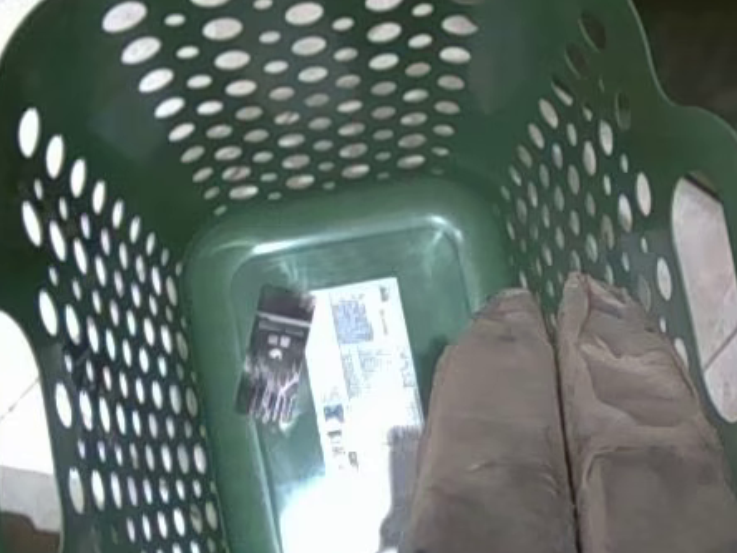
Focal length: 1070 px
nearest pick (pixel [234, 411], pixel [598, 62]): pixel [598, 62]
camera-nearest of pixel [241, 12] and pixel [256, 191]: pixel [241, 12]
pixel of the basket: [95, 311]
